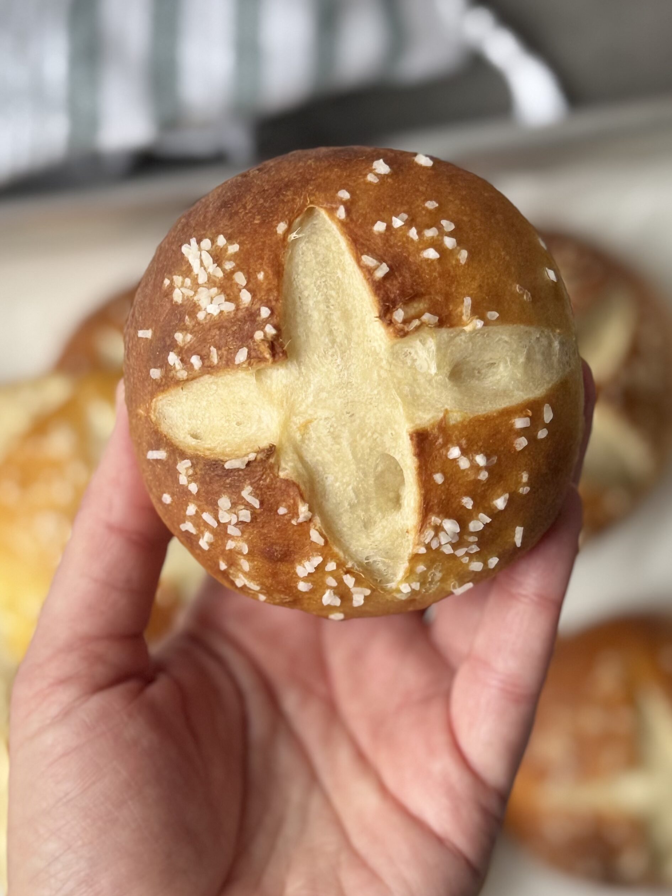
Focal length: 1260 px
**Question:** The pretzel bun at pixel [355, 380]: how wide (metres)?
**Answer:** 0.093 m

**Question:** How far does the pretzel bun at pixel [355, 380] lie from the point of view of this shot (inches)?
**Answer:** 9.8 in

